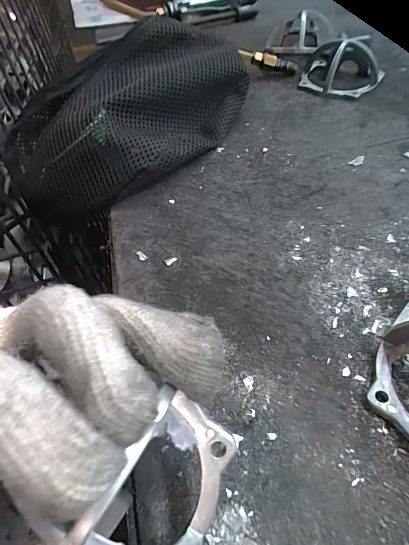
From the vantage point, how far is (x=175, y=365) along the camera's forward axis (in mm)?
124

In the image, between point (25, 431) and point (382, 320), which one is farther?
point (382, 320)

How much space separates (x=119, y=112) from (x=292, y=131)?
16.1 cm

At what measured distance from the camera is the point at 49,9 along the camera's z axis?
1.102 meters

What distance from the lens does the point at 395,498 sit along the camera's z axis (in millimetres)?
147

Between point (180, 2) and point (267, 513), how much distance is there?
69.3cm

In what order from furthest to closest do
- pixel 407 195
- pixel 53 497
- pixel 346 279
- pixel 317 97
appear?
pixel 317 97 > pixel 407 195 > pixel 346 279 > pixel 53 497

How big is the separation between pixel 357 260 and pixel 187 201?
0.434 feet

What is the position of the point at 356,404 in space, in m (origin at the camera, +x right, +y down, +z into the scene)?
(0.075, 0.065, 0.172)

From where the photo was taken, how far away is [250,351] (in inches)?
7.64

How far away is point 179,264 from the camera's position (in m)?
0.237

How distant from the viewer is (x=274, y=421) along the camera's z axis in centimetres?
16.9

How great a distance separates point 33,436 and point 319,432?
12.7 centimetres

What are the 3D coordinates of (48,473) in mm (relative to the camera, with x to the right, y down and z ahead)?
(-39, 51, 88)

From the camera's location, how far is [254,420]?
0.558ft

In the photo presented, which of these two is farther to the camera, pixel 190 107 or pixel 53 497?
pixel 190 107

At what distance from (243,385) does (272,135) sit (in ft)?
0.808

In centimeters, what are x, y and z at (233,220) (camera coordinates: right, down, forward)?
(2.2, -3.9, 26.2)

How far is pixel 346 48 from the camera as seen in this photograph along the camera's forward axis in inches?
14.02

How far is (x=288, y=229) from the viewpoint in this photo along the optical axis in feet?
0.829

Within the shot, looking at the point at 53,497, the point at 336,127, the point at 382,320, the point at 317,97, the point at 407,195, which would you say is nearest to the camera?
the point at 53,497

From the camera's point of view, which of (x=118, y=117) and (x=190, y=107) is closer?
(x=118, y=117)
